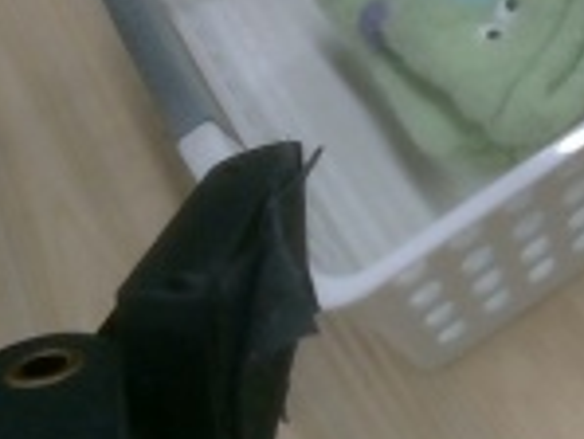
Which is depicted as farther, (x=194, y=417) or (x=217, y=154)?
(x=217, y=154)

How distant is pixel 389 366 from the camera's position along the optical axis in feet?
0.844

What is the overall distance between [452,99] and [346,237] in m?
0.060

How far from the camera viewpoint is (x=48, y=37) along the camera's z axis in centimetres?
38.3

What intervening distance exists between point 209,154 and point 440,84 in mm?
77

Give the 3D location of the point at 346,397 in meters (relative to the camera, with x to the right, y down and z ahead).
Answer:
(0.017, 0.052, 0.259)

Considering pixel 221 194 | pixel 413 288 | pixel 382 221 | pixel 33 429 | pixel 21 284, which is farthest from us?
pixel 21 284

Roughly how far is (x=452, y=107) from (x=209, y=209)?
0.179 m

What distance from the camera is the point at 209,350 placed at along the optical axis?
69 mm

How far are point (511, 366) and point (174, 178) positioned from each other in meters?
0.143

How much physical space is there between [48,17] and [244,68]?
0.107 m

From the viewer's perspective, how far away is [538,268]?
0.224m

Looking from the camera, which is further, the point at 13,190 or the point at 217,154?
the point at 13,190

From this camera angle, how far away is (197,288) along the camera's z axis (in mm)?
69

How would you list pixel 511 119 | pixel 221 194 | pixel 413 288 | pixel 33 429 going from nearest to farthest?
pixel 33 429 < pixel 221 194 < pixel 413 288 < pixel 511 119

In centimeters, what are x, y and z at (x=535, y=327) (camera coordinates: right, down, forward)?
(7.1, 3.2, 24.4)

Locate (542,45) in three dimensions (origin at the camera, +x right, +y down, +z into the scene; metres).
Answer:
(0.071, -0.049, 0.230)

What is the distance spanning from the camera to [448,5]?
0.824 ft

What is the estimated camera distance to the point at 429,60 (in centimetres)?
24.9

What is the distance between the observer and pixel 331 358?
266 millimetres

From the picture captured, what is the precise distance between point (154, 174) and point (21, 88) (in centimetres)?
8.7

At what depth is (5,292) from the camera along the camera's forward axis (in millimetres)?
327
